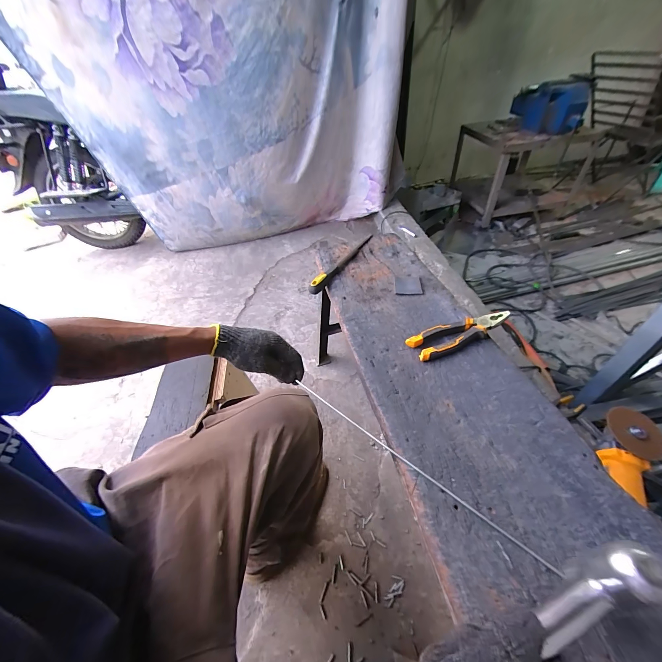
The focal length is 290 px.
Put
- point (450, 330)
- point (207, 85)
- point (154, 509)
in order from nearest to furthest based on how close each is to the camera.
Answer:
point (154, 509) → point (450, 330) → point (207, 85)

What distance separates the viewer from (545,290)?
1.575 m

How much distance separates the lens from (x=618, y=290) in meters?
1.544

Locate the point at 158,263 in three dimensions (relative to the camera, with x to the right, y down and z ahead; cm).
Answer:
(-102.5, -40.2, 173.3)

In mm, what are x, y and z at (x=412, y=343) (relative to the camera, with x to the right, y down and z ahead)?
(147, 22, 525)

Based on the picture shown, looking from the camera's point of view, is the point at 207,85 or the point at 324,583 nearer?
the point at 324,583

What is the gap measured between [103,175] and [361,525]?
6.954 feet

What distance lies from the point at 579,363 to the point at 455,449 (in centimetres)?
126.7

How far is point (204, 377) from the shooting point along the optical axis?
26.74 inches

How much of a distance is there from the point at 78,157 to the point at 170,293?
858 mm

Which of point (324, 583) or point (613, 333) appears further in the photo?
point (613, 333)

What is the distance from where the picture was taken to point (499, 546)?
0.321 metres

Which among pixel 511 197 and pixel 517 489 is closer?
pixel 517 489

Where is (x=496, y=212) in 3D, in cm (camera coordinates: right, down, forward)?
(114.7, -82.4, 202.2)

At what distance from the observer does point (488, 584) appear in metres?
0.300

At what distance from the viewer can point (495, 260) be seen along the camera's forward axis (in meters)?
1.835

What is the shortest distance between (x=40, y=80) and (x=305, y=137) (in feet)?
3.351

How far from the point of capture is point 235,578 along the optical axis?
315 mm

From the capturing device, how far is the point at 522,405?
0.432 meters

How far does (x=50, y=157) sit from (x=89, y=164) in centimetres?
17.5

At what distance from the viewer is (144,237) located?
75.91 inches

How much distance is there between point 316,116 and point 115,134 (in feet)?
2.802

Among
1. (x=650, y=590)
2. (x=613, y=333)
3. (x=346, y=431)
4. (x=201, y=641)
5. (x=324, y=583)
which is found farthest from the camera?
(x=613, y=333)
